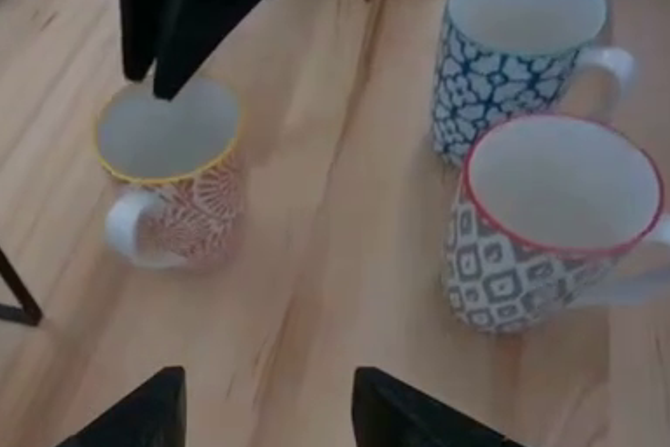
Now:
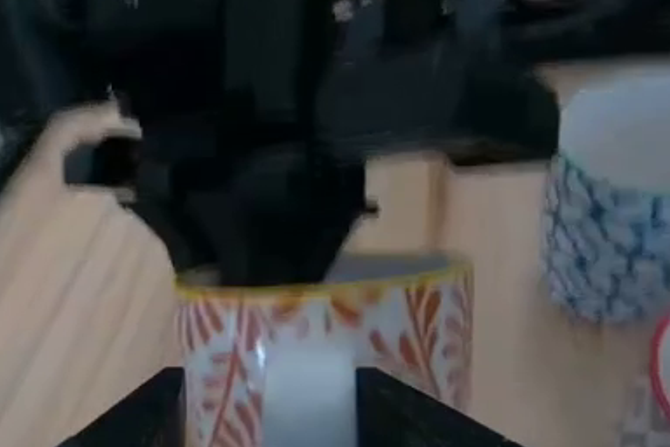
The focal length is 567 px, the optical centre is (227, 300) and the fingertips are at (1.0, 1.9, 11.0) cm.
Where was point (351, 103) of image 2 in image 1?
out of view
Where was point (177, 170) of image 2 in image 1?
out of view
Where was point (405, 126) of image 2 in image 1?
out of view
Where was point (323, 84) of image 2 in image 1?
out of view
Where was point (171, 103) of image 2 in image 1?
out of view
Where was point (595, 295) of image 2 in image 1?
[461, 140]
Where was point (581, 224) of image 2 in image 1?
[455, 77]
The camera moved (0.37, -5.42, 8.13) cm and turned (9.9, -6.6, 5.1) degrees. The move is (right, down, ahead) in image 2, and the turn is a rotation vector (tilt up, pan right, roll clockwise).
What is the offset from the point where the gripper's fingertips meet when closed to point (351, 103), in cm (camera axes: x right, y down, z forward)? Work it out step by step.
In image 1: out of view, so can't triangulate
Depth ≈ 12.0 cm
Right of the camera = (x - centre x) · depth / focal length = (351 - 227) · 12.0 / 567 = 2.6 cm
Down from the camera = (y - centre y) · depth / focal length = (103 - 300) · 12.0 / 567 = -4.2 cm
From the fingertips = (right, down, depth) - fingertips = (2.6, -4.2, 12.0) - (1.0, 1.9, 11.0) = (1.6, -6.1, 1.0) cm
Between the fingers? no
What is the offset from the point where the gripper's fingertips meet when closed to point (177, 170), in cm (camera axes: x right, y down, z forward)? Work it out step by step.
In image 1: out of view, so can't triangulate
Depth ≈ 17.3 cm
Right of the camera = (x - centre x) · depth / focal length = (177 - 227) · 17.3 / 567 = -1.5 cm
Down from the camera = (y - centre y) · depth / focal length = (170 - 300) · 17.3 / 567 = -4.0 cm
From the fingertips = (right, down, depth) - fingertips = (-1.5, -4.0, 17.3) - (1.0, 1.9, 11.0) = (-2.5, -5.9, 6.3) cm
Between the fingers? no
